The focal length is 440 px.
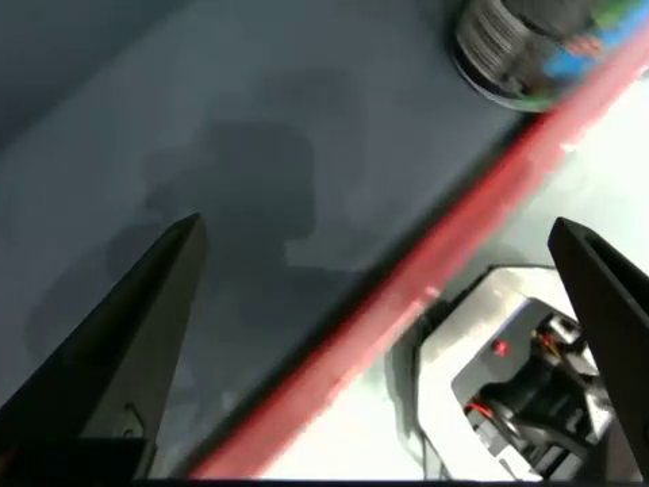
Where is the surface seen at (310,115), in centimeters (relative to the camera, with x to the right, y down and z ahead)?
(-0.6, -5.3, 18.8)

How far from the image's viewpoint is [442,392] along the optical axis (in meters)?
0.912

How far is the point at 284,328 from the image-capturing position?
16.9 cm

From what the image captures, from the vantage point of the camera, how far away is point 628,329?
91mm

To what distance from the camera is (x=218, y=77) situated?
0.192 m

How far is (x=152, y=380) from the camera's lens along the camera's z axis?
0.306ft

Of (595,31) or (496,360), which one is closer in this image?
(595,31)

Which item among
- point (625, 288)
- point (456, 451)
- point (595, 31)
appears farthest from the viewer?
point (456, 451)

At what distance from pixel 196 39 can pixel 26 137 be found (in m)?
0.080

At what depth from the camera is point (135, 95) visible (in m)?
0.191

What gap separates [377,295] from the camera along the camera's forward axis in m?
0.176

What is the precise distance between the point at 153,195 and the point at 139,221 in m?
0.012

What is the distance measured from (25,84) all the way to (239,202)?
10.4 centimetres

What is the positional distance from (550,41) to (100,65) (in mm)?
178

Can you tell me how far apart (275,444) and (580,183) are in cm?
124.7

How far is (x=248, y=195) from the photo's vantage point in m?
0.181

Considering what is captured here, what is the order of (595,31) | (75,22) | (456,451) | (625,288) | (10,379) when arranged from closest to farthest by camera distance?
(625,288) < (595,31) < (10,379) < (75,22) < (456,451)

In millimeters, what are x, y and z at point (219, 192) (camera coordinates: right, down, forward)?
(-42, -20, 182)

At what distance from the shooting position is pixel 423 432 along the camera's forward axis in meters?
0.912

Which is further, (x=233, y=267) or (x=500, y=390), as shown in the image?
(x=500, y=390)

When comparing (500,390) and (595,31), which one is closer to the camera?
(595,31)

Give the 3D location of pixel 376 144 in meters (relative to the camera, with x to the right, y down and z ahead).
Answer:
(0.022, -0.041, 0.184)
